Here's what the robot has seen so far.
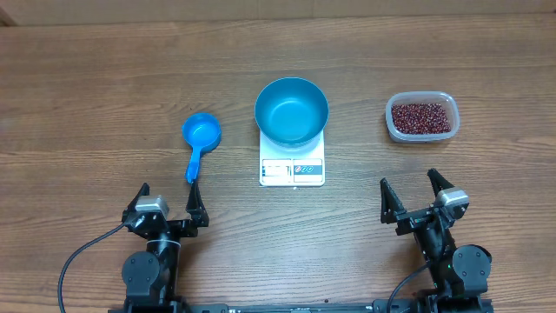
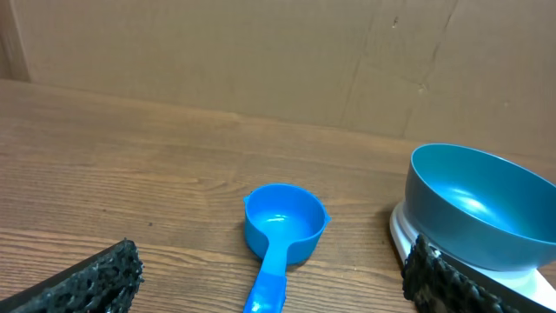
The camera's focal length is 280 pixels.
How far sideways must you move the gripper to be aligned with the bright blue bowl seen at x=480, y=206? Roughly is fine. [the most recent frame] Right 26 cm
